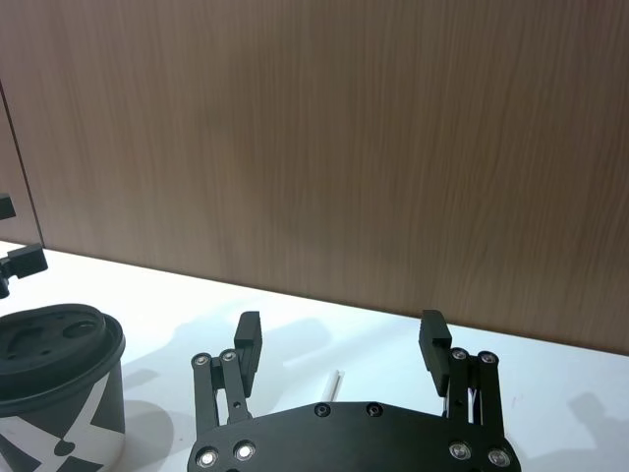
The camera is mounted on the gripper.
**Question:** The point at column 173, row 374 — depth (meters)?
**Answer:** Its depth is about 0.360 metres.

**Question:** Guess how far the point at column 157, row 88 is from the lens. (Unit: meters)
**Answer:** Approximately 0.448 metres.

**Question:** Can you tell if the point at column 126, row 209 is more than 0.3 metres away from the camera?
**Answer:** yes

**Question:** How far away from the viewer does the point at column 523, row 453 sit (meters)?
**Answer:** That's 0.286 metres.

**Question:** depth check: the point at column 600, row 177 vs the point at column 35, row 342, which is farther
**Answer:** The point at column 600, row 177, it's more distant.

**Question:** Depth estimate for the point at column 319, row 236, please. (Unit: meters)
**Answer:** Somewhere near 0.450 metres.

